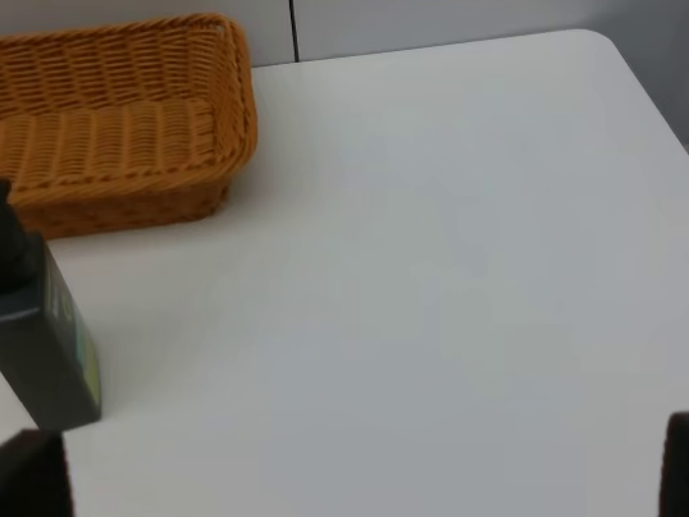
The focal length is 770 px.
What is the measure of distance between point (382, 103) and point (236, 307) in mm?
243

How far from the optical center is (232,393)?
446mm

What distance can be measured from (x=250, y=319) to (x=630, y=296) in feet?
0.781

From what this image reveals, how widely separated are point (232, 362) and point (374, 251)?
4.97 inches

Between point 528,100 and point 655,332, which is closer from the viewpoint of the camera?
point 655,332

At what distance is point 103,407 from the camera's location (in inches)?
17.45

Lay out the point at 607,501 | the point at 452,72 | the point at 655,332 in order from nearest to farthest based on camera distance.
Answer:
the point at 607,501 → the point at 655,332 → the point at 452,72

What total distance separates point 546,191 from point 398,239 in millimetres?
117

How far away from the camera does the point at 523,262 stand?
0.509 m

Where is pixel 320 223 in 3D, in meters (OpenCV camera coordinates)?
(-0.017, -0.025, 0.544)

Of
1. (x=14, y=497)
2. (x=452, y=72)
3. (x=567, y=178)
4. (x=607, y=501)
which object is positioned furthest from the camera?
(x=452, y=72)

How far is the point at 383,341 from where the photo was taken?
0.468m

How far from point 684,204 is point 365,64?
0.292 metres

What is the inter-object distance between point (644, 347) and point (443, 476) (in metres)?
0.148

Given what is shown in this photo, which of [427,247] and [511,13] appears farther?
[511,13]

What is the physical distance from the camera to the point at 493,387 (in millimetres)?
442

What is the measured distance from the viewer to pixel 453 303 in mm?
487

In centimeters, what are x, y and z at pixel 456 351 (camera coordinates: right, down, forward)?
(6.7, 5.5, 46.0)

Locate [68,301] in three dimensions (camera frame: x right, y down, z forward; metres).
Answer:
(-0.149, 0.023, 0.418)

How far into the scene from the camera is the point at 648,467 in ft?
1.325

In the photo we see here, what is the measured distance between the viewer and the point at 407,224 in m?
0.540

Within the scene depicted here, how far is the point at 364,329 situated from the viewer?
475 mm

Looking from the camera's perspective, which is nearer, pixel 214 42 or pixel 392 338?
pixel 392 338
